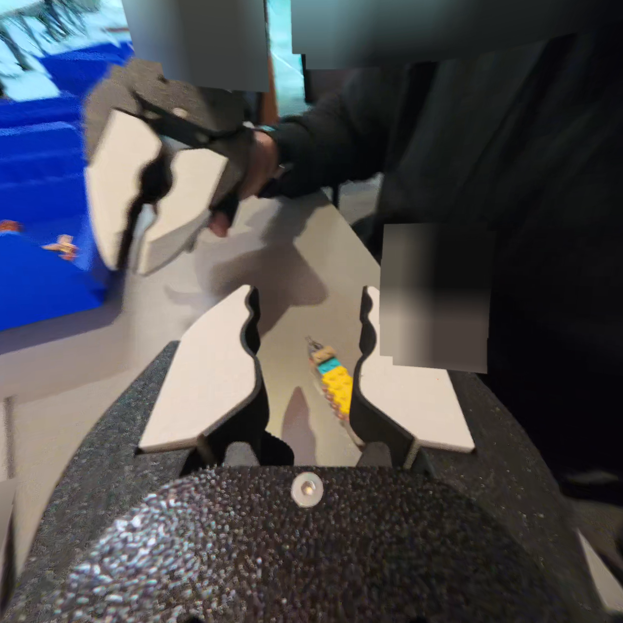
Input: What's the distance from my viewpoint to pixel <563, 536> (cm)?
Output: Depth: 4.7 centimeters.
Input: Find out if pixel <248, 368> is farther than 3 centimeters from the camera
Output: yes
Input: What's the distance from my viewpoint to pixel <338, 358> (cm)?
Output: About 23.5 centimeters.
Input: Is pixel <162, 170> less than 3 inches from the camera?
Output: no
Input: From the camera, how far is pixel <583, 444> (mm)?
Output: Pixel <583, 444> sits about 231 millimeters away.
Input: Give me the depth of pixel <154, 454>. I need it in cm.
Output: 5.8 centimeters from the camera.
